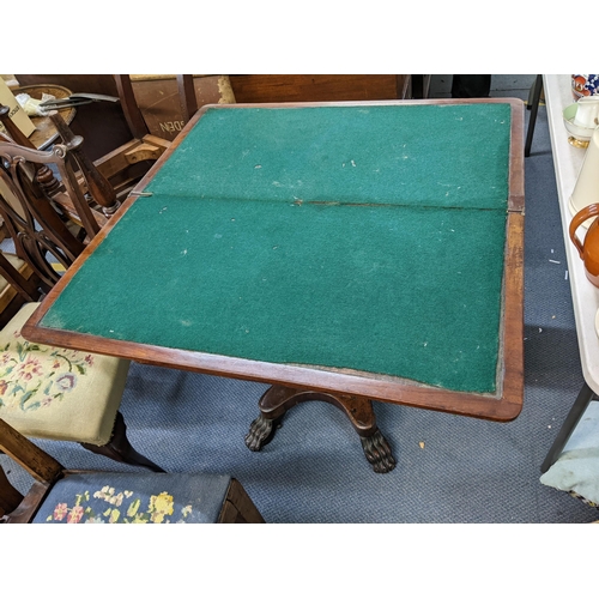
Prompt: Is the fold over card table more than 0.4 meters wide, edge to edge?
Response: Yes.

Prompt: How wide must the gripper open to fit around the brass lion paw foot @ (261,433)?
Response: Approximately 0.07 meters.

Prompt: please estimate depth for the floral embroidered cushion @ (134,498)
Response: Approximately 1.35 meters.

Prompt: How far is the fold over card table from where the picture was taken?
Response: Approximately 1.36 meters.

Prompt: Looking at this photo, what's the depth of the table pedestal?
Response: Approximately 1.68 meters.

